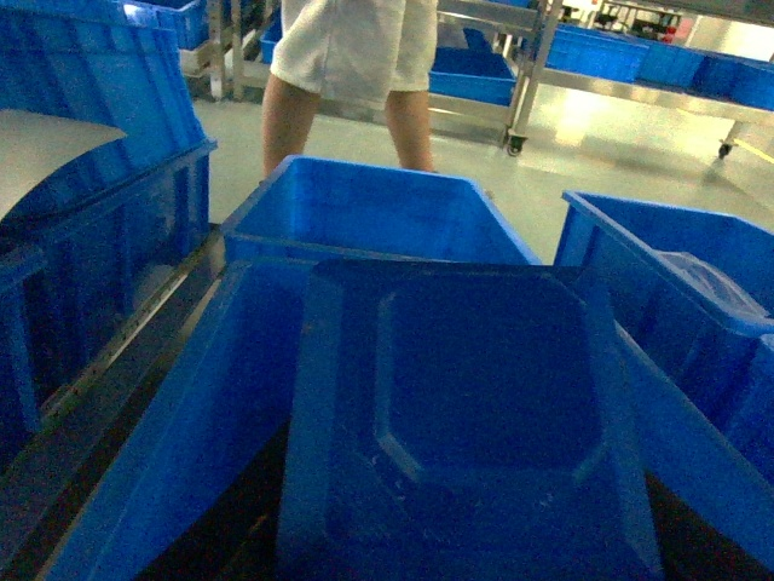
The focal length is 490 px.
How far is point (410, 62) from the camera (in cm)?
113.5
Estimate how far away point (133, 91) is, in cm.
58.1
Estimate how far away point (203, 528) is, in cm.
6.0
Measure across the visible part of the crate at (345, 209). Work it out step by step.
True size ~ 32.9 cm
Edges: (237, 208), (497, 211)
Size in pixels = sqrt((497 - 237)**2 + (211 - 208)**2) = 260 px
